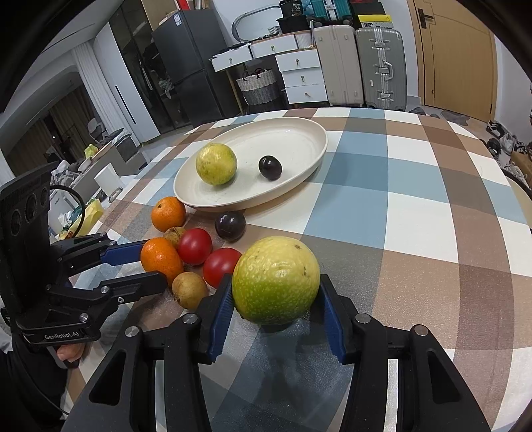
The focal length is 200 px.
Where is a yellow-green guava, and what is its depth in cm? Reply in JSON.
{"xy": [275, 281], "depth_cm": 9.2}
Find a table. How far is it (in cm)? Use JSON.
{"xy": [432, 216], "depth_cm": 13.8}
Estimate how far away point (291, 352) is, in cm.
10.8
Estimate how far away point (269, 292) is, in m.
0.092
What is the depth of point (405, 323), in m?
0.098
